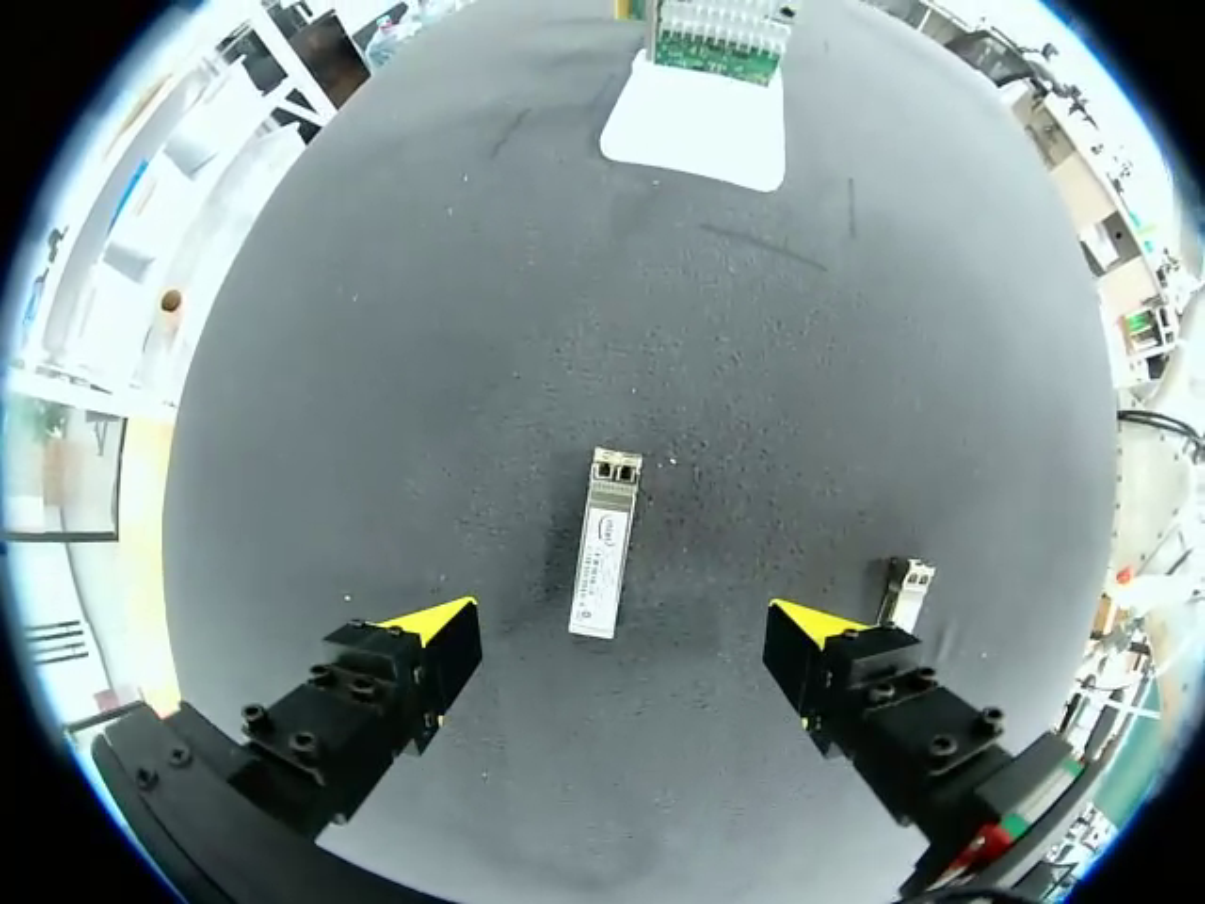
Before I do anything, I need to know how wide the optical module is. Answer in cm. 1.4 cm.
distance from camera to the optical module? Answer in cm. 11.4 cm.
